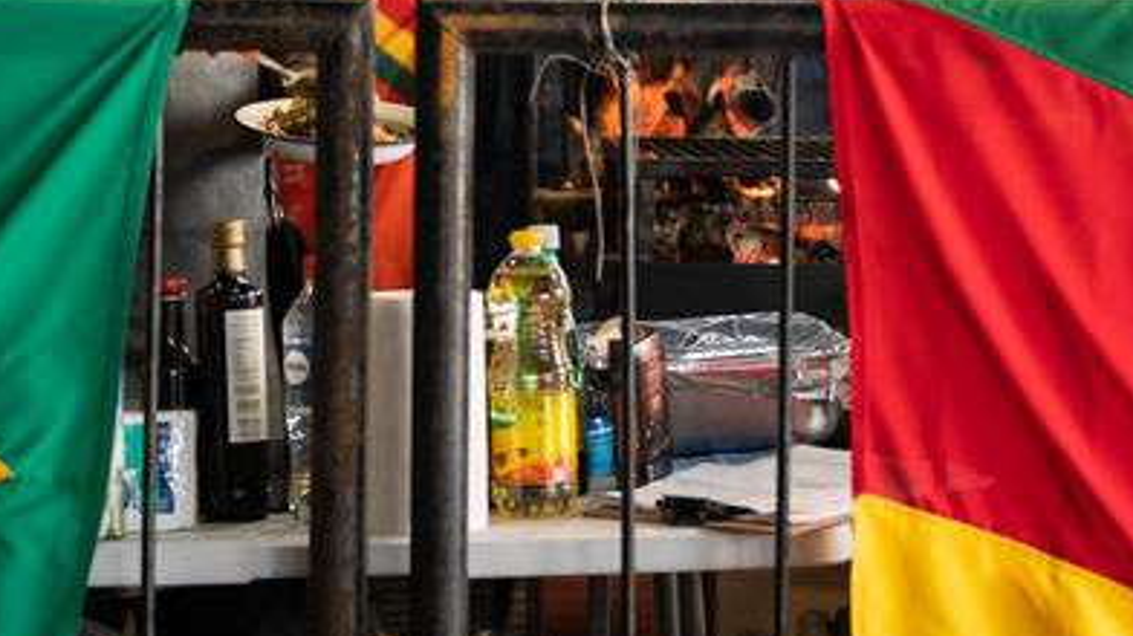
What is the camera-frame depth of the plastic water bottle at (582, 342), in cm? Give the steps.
Edge pixels: (557, 226), (602, 494)
Real size across the line of sight ≈ 31.9 cm
Apparent size = √((602 - 557)² + (494 - 226)²) = 272 px
Focal length ≈ 2230 px
Depth = focal length · real size / apparent size = 2230 · 31.9 / 272 = 261.5 cm
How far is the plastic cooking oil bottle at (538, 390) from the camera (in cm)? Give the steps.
Edge pixels: (527, 226), (536, 518)
Real size across the line of sight ≈ 33.3 cm
Apparent size = √((536 - 527)² + (518 - 226)²) = 292 px
Depth = focal length · real size / apparent size = 2230 · 33.3 / 292 = 254.3 cm
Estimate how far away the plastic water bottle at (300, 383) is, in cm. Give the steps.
Edge pixels: (301, 287), (300, 517)
Real size across the line of sight ≈ 27.4 cm
Apparent size = √((301 - 300)² + (517 - 287)²) = 230 px
Depth = focal length · real size / apparent size = 2230 · 27.4 / 230 = 265.7 cm
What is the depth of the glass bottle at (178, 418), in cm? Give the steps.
Edge pixels: (179, 277), (176, 529)
Real size across the line of sight ≈ 27.7 cm
Apparent size = √((179 - 176)² + (529 - 277)²) = 252 px
Depth = focal length · real size / apparent size = 2230 · 27.7 / 252 = 245.1 cm
